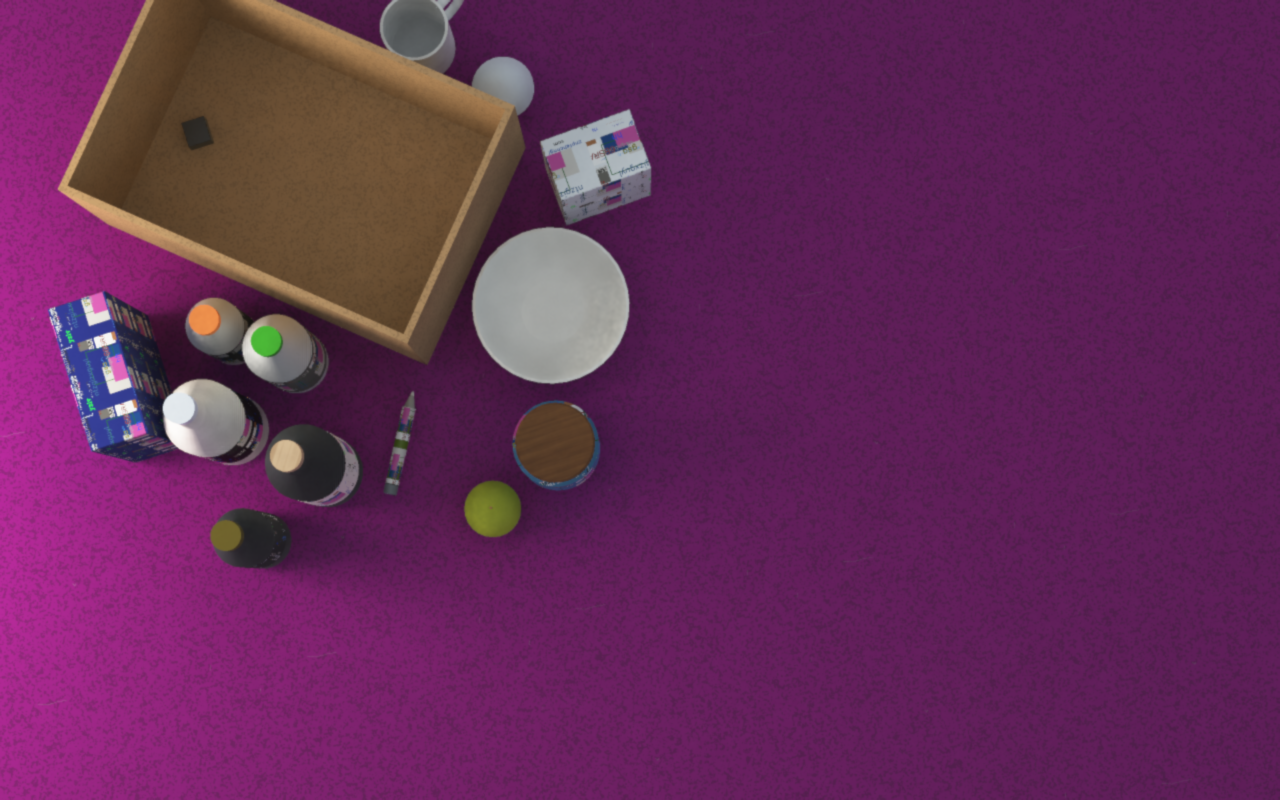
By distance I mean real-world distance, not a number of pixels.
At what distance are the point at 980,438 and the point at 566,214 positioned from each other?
0.506 m

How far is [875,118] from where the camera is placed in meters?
2.542

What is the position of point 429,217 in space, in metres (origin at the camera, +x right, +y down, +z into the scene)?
(-0.228, -0.198, 2.530)

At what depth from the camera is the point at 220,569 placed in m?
2.502

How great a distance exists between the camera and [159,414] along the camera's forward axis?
7.869ft

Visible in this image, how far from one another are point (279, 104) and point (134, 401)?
41.2 cm

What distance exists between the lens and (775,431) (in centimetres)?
251.4

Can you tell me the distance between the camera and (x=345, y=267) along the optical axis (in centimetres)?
252.6

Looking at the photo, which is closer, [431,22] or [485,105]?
[485,105]

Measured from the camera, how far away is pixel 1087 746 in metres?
2.487

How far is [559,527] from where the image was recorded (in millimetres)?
2506

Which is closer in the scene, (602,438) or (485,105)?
(485,105)

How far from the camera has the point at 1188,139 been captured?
8.336 ft

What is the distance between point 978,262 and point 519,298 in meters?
0.499

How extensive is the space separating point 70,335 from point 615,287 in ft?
1.867

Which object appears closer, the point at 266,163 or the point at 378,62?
the point at 378,62

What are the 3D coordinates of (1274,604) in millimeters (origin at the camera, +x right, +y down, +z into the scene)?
(679, 219, 2500)
